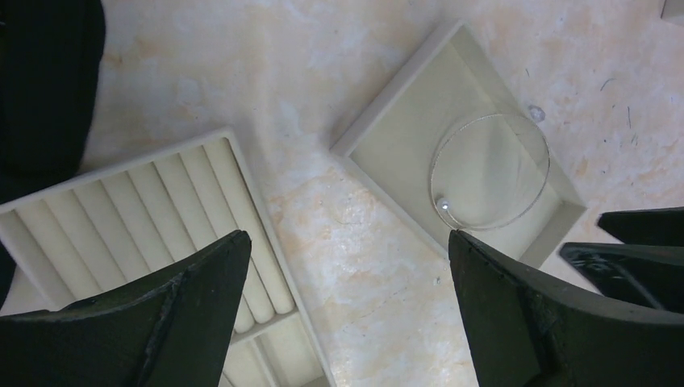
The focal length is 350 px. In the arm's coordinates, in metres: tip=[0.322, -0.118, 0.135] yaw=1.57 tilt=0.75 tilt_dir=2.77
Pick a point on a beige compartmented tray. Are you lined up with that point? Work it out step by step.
Beige compartmented tray: pixel (98, 230)
Going straight down, the gripper lands at: (296, 192)
Gap right in the picture ≈ -0.123 m
Gap up in the picture ≈ -0.013 m
Picture right, in the arm's axes = (cos(yaw), sin(yaw)) = (cos(1.57), sin(1.57)) = (0.001, 1.000)
Picture up, in the arm's axes = (-sin(yaw), cos(yaw)) = (-1.000, 0.001)
Move = gap right · picture right + gap up · picture up = -0.123 · (0.001, 1.000) + (-0.013) · (-1.000, 0.001) = (0.013, -0.123) m
New position = tip + move = (0.322, -0.118) + (0.013, -0.123) = (0.335, -0.241) m
Length of the move = √(0.013² + (-0.123)²) = 0.124 m
Lined up (within 0.02 m)? 0.124 ≥ 0.02, so no
